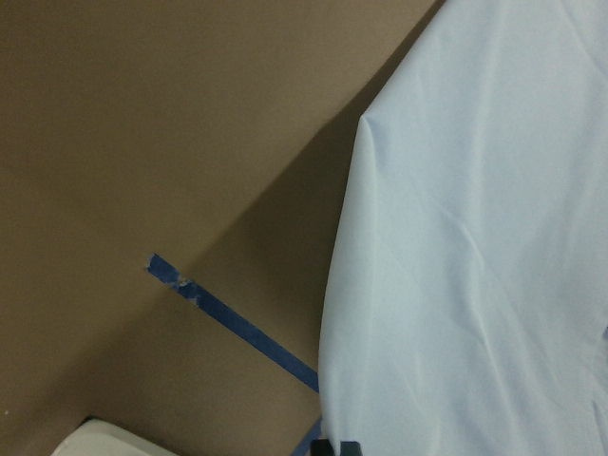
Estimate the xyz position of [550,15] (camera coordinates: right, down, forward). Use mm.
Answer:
(181, -158, 323)

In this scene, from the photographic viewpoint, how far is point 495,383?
34.6cm

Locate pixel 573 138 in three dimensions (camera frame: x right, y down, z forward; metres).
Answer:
(0.215, -0.074, 0.352)

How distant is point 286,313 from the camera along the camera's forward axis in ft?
0.909

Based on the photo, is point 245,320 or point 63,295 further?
point 245,320

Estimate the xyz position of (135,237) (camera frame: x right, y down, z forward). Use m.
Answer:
(-0.091, 0.003, 0.237)

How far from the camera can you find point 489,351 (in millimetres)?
342

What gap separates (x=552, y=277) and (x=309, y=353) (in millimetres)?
224

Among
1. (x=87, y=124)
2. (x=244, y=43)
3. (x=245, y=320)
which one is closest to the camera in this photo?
(x=87, y=124)

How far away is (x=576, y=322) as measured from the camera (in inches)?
15.41

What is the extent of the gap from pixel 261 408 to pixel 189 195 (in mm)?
142

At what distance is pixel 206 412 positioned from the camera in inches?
10.51

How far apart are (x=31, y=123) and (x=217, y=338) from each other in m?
0.148

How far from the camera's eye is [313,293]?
28.2 centimetres

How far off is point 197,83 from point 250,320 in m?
0.140

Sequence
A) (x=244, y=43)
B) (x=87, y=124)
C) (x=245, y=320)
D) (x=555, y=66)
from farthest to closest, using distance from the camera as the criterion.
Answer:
1. (x=555, y=66)
2. (x=245, y=320)
3. (x=244, y=43)
4. (x=87, y=124)

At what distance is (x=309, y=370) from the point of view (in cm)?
28.6

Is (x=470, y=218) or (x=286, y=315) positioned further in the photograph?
(x=470, y=218)

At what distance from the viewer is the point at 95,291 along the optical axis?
9.14 inches

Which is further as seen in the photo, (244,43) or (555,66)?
(555,66)

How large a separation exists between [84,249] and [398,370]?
210 millimetres

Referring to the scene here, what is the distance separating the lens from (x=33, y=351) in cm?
22.4

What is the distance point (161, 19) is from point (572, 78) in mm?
305
